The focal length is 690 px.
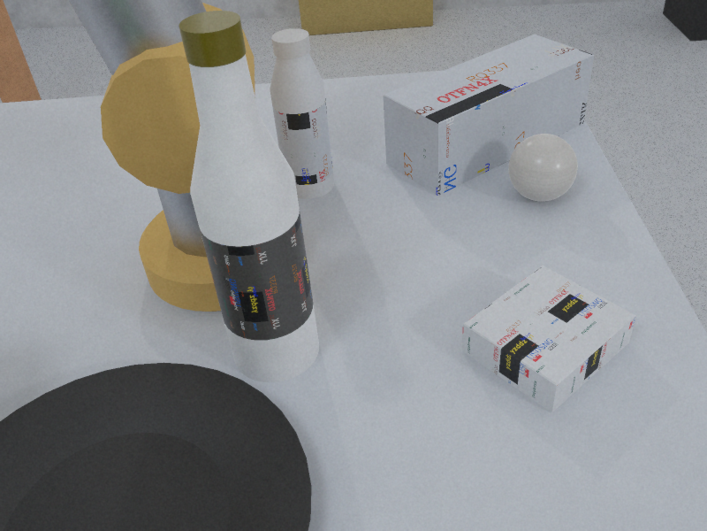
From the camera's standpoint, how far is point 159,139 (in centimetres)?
43.5

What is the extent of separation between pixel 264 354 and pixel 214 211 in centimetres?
11.1

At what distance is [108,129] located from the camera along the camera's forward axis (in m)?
0.427

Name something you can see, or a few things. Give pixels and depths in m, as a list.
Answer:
- ball [543,167]: 0.562 m
- box [484,111]: 0.599 m
- bottle [247,210]: 0.375 m

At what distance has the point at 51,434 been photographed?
42.9 cm

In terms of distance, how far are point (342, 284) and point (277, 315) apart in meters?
0.115

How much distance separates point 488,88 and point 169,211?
301 millimetres

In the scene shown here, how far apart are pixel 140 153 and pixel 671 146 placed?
6.024 feet

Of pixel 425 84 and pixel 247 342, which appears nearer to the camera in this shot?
pixel 247 342

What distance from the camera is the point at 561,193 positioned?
579mm

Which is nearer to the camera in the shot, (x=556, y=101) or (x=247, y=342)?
(x=247, y=342)

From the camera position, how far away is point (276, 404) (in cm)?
44.8

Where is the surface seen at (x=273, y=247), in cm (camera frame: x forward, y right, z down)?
(39.6, -4.6, -1.0)

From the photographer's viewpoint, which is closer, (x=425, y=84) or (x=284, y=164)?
(x=284, y=164)

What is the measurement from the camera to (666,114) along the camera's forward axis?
2.081 m

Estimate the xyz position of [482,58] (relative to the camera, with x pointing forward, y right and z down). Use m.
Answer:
(0.664, 0.123, -0.197)

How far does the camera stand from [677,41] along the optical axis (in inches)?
97.74

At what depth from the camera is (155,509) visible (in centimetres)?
39.1
